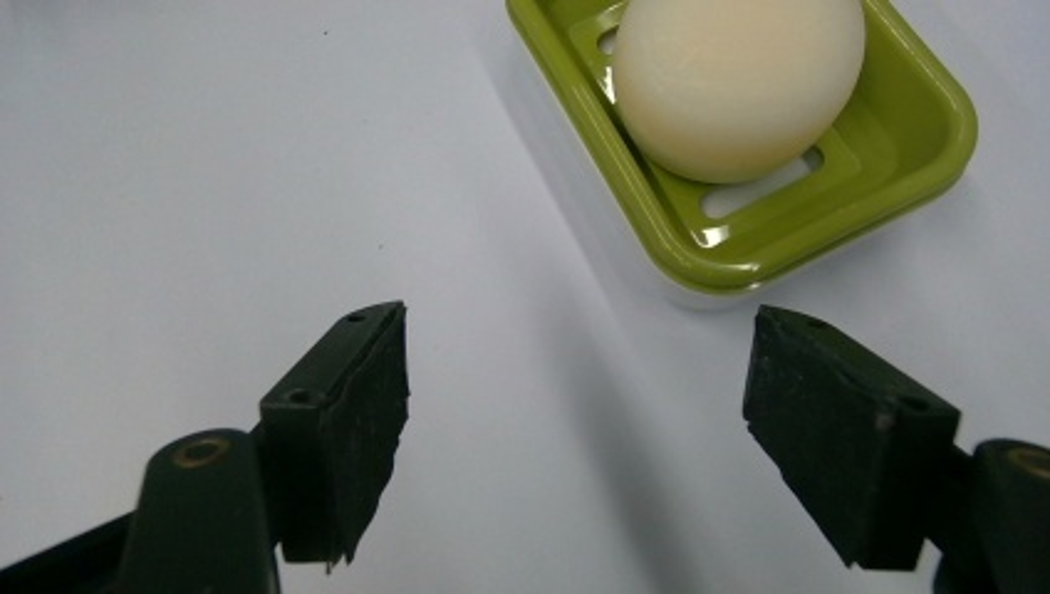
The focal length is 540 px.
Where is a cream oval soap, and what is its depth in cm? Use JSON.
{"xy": [739, 80], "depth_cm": 13.6}
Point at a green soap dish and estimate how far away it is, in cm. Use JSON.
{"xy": [917, 137], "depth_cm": 14.8}
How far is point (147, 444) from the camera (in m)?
0.183
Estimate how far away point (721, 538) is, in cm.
15.3
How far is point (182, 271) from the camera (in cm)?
19.6
